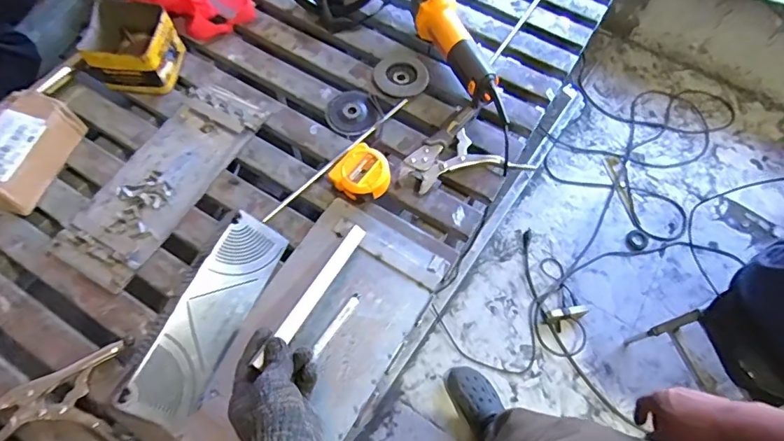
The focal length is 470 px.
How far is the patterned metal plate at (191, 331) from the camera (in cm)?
61.7
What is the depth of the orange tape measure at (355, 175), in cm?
71.4
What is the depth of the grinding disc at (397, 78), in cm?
81.5
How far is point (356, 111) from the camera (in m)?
0.78
